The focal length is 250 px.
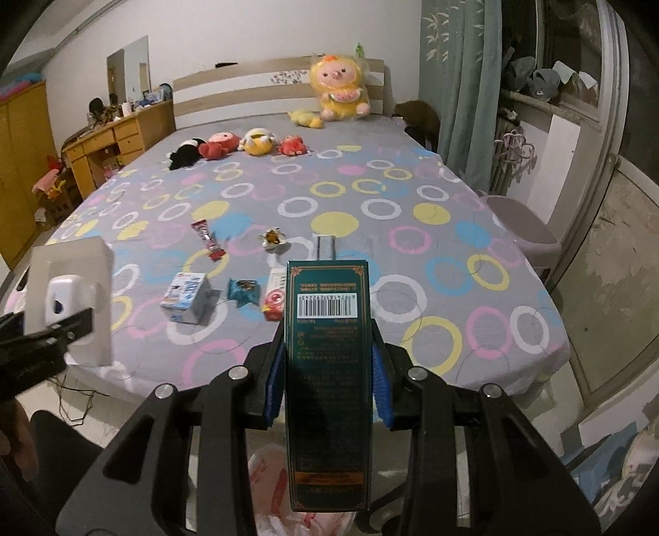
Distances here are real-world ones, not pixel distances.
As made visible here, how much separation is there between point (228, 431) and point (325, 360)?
1.89 inches

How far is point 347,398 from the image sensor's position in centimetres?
8.6

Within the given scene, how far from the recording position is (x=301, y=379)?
3.50 inches

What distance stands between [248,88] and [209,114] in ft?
1.324

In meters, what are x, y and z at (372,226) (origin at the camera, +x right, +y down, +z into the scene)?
(0.100, -0.088, 0.581)

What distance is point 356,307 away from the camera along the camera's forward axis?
0.325ft

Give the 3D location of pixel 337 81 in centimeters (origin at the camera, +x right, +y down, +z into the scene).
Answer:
(5.3, -122.0, 137.3)

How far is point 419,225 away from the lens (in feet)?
1.920

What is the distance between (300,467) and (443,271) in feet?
1.524

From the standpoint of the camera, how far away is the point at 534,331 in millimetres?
347

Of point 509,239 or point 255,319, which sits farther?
point 509,239

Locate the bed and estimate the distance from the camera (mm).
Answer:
(412, 264), 486 mm

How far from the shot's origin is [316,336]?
0.311 feet

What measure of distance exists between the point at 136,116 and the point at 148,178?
37.66 inches

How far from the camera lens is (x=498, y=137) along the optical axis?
888 millimetres

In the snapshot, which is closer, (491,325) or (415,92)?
(491,325)

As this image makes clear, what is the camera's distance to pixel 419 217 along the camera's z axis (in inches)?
24.11

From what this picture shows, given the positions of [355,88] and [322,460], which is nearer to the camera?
[322,460]
